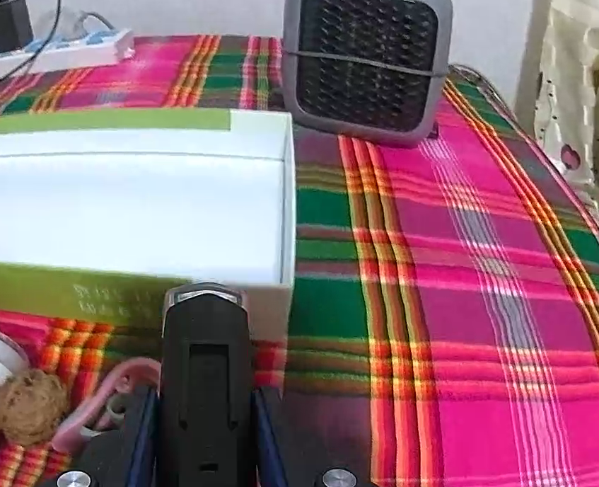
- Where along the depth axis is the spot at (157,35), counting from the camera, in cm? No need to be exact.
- The spot at (157,35) sits about 56 centimetres away.
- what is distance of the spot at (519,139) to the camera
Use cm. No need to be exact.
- Estimated at 39 centimetres.
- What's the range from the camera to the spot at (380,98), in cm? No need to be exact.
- Roughly 29 centimetres.
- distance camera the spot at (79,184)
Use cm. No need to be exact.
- The depth is 25 centimetres.
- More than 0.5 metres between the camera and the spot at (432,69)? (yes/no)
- no
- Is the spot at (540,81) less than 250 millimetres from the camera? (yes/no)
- no
